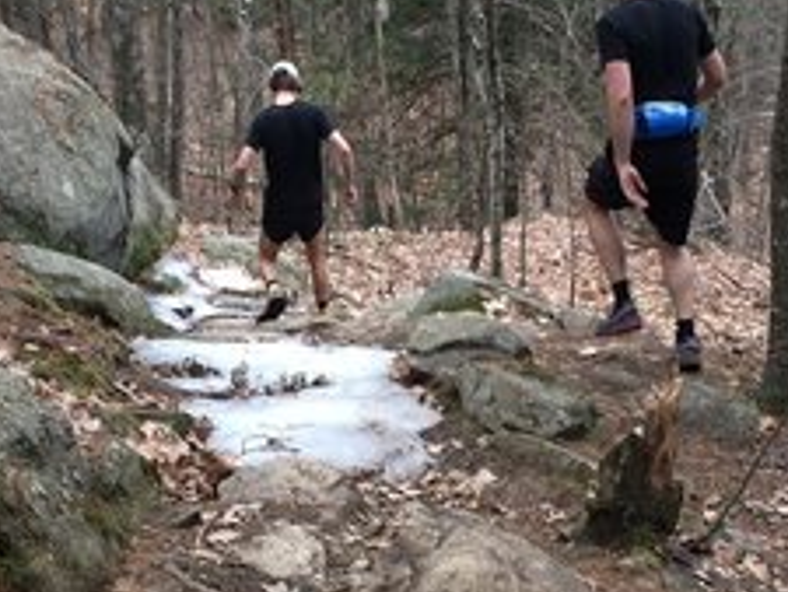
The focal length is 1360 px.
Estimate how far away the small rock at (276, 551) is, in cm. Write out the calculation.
Endpoints: (237, 553), (326, 553)
Physical span: about 38.1 cm
Apparent span = 326 - 237 = 89 px
Depth = focal length * physical span / apparent span = 1360 * 38.1 / 89 = 582.2 cm
